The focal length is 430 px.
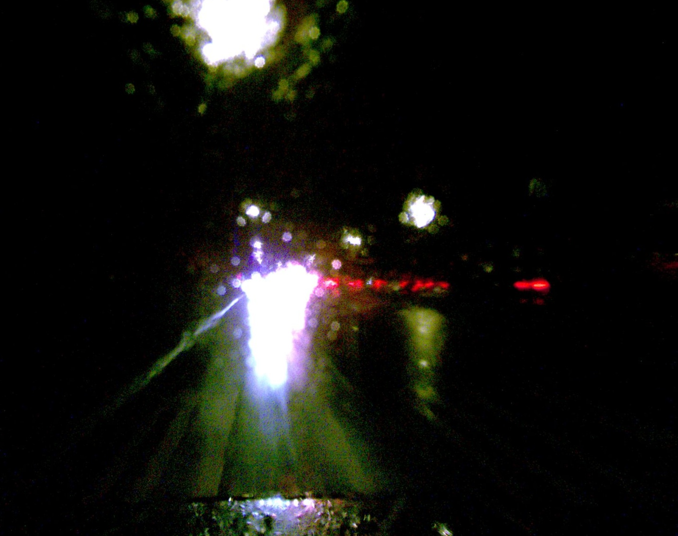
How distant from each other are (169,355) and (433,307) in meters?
13.6

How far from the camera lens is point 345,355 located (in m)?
9.13

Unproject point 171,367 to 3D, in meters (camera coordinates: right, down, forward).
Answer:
(-3.22, 1.93, 7.86)

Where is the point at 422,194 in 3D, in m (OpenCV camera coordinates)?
(14.95, -13.52, 84.41)

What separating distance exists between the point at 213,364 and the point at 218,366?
182mm

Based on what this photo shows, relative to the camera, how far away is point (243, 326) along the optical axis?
14.6 m

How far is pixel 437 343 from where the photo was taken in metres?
10.9

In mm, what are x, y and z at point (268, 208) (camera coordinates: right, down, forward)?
(-4720, -3958, 28142)

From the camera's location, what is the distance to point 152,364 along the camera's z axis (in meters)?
7.34

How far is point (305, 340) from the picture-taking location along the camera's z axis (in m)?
11.3

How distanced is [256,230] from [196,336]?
38.3 m

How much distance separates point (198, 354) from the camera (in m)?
9.07

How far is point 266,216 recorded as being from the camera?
97.1ft

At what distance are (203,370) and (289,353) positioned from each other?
2.36 m

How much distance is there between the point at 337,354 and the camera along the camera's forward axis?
924cm

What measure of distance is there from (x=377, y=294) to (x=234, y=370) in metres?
25.6

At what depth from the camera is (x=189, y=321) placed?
46.4 feet
